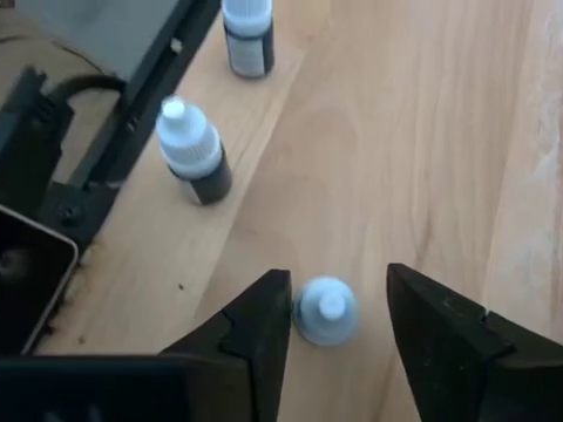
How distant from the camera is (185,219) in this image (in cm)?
14.0

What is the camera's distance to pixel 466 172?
14.7 centimetres

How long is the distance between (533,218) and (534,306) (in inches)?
1.34

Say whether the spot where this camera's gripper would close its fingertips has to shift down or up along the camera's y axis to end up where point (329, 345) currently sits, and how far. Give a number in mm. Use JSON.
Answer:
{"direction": "down", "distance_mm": 26}

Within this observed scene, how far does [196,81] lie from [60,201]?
0.070 meters

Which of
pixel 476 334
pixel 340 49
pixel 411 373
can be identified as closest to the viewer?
pixel 476 334

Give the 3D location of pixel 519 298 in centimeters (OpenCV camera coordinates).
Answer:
(8.6, 3.2, 13.2)

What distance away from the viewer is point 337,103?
0.157 meters

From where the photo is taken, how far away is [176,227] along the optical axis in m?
0.139

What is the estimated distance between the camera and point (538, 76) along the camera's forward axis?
16.3 centimetres

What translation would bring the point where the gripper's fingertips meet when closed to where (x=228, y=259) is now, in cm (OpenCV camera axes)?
(-3.6, -0.2, 2.7)

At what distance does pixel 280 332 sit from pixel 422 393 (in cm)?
3.4

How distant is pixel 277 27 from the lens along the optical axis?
0.556ft

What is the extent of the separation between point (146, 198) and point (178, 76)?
0.183 ft

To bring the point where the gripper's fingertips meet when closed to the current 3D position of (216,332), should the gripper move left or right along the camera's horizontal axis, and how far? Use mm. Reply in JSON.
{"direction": "left", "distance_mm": 28}

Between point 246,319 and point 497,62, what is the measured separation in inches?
6.49

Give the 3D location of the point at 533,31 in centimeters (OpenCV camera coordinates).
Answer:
(11.9, -8.5, 17.1)

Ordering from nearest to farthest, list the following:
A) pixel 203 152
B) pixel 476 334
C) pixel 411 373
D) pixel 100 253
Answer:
1. pixel 476 334
2. pixel 411 373
3. pixel 203 152
4. pixel 100 253

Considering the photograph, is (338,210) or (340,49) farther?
(340,49)

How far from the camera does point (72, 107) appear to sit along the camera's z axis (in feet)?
0.463

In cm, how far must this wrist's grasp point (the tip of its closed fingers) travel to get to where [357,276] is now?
2.8

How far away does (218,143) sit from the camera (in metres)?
0.118

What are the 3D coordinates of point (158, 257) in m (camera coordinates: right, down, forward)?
(-0.043, 0.016, 0.136)

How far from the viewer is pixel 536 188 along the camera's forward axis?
145 millimetres

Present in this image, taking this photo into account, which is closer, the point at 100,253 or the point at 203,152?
the point at 203,152

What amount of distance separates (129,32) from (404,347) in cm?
16.8

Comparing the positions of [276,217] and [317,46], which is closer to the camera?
[276,217]
